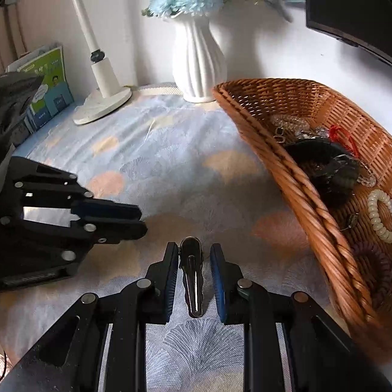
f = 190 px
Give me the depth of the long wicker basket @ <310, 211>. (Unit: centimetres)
It's about 8 centimetres away.
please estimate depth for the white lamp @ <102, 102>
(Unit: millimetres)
Roughly 359 millimetres.
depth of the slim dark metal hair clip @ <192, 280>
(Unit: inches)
Looks like 4 inches.
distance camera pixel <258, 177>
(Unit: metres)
0.18 metres or so.
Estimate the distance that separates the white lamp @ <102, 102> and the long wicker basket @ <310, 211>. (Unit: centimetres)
Straight line: 46 centimetres.
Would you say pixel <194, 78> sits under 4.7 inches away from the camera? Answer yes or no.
no
